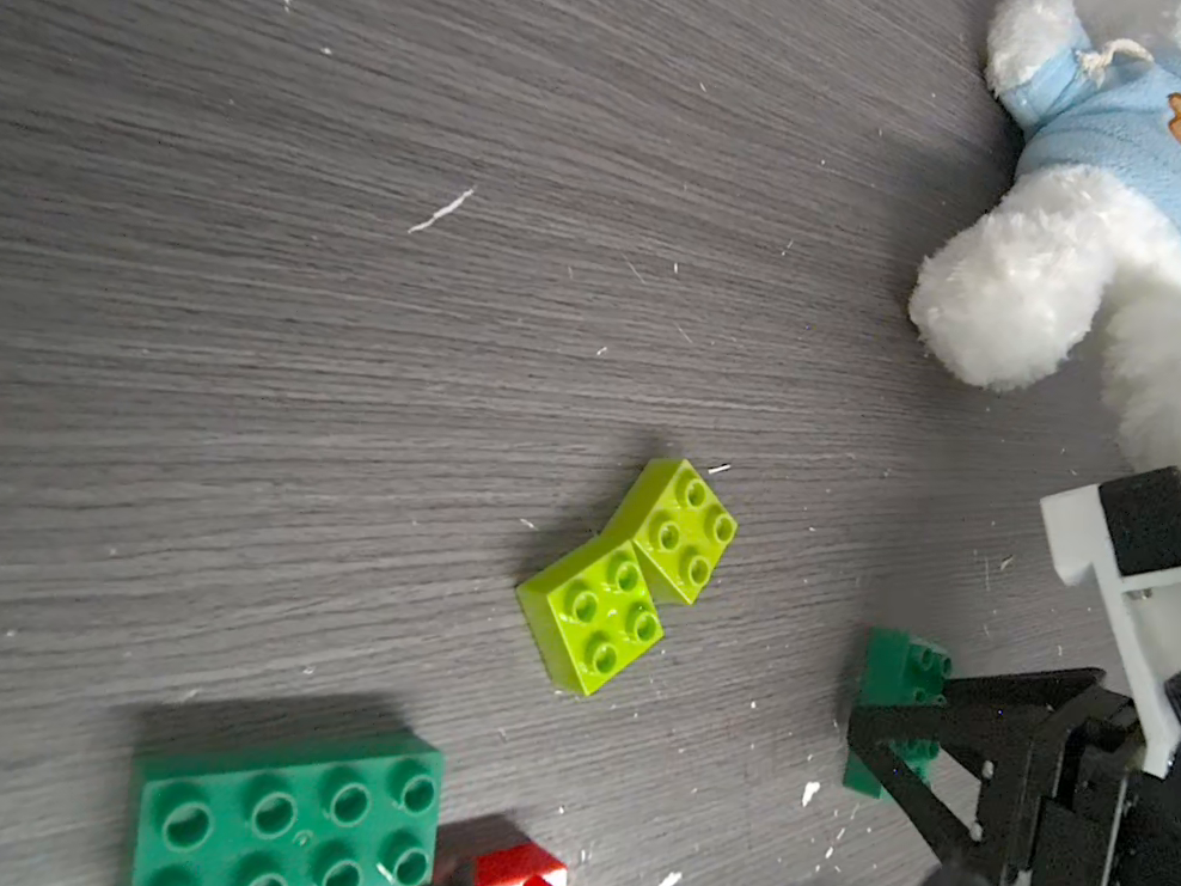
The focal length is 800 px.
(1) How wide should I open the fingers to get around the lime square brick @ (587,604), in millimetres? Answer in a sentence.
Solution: The real width of the lime square brick @ (587,604) is roughly 35 mm.
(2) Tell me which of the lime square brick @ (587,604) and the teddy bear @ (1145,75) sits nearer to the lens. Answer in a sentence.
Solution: When the lime square brick @ (587,604) and the teddy bear @ (1145,75) are compared by distance to the camera, the closer is the lime square brick.
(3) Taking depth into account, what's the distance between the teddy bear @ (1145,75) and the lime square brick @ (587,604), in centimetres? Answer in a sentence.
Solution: The segment joining the teddy bear @ (1145,75) and the lime square brick @ (587,604) has a length of 35.7 cm.
